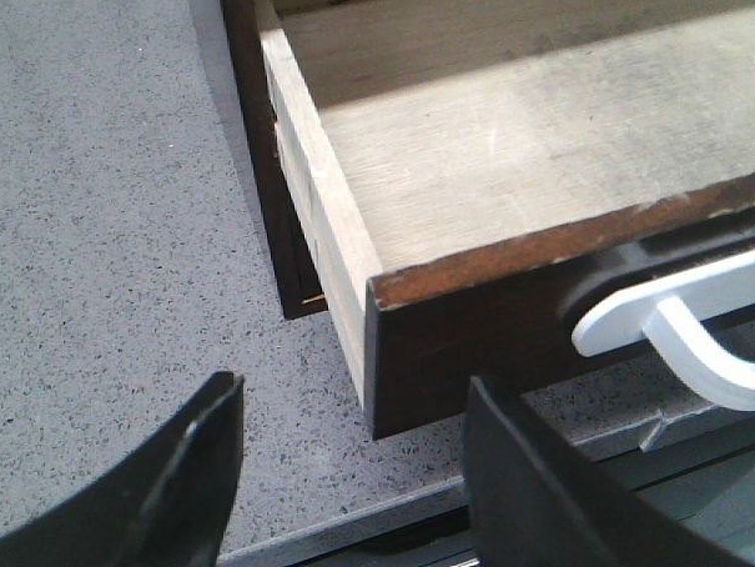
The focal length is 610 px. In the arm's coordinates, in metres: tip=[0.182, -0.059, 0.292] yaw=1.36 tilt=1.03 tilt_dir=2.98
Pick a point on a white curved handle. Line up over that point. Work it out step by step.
White curved handle: at (667, 324)
Going straight down, the gripper lands: below the image
Offset right in the image ≈ 0.079 m
Offset up in the image ≈ 0.038 m
Image right, in the arm's axes = (cos(yaw), sin(yaw)) = (cos(1.36), sin(1.36)) = (0.209, 0.978)
Image up, in the arm's axes = (-sin(yaw), cos(yaw)) = (-0.978, 0.209)
Move = offset right × image right + offset up × image up = 0.079 × (0.209, 0.978) + 0.038 × (-0.978, 0.209) = (-0.021, 0.085) m
New position = tip + move = (0.182, -0.059) + (-0.021, 0.085) = (0.161, 0.026) m
Length of the move = √((-0.021)² + 0.085²) = 0.088 m
Lined up before moving (within 0.02 m)? 0.088 ≥ 0.02, so no
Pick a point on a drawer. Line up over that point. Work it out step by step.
Drawer: at (479, 330)
Going straight down, the gripper lands: below the image
Offset right in the image ≈ 0.030 m
Offset up in the image ≈ 0.033 m
Image right, in the arm's axes = (cos(yaw), sin(yaw)) = (cos(1.36), sin(1.36)) = (0.209, 0.978)
Image up, in the arm's axes = (-sin(yaw), cos(yaw)) = (-0.978, 0.209)
Move = offset right × image right + offset up × image up = 0.030 × (0.209, 0.978) + 0.033 × (-0.978, 0.209) = (-0.026, 0.036) m
New position = tip + move = (0.182, -0.059) + (-0.026, 0.036) = (0.156, -0.023) m
Length of the move = √((-0.026)² + 0.036²) = 0.044 m
Lined up before moving (within 0.02 m)? 0.044 ≥ 0.02, so no
